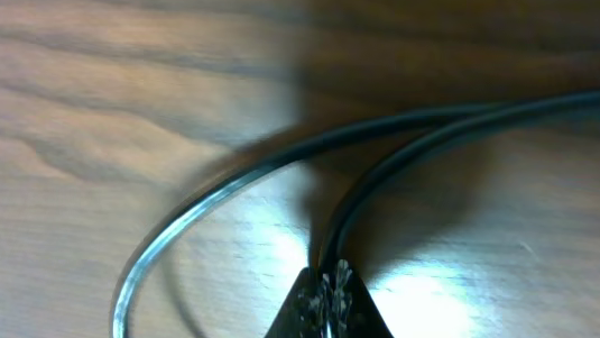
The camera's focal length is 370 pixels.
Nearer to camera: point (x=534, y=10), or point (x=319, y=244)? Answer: Point (x=534, y=10), I think.
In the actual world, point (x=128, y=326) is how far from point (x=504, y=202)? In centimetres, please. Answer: Roughly 12.9 cm in a straight line.
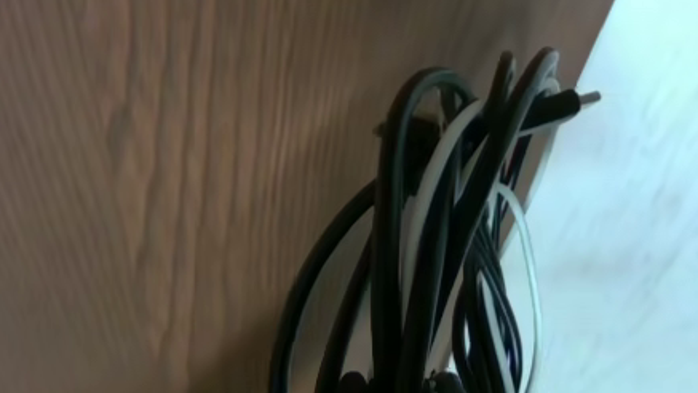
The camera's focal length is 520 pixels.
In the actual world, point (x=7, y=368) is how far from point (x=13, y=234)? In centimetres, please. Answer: Roughly 10.5 cm in a straight line.
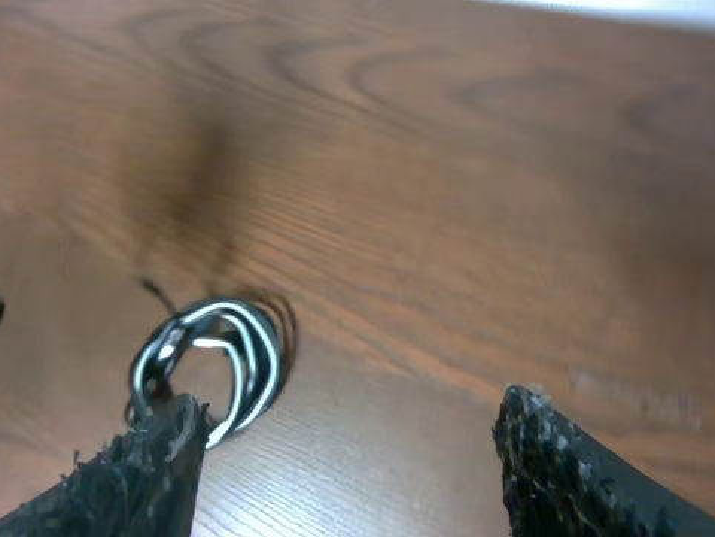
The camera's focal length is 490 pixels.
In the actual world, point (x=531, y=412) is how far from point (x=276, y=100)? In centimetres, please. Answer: Roughly 44.0 cm in a straight line.
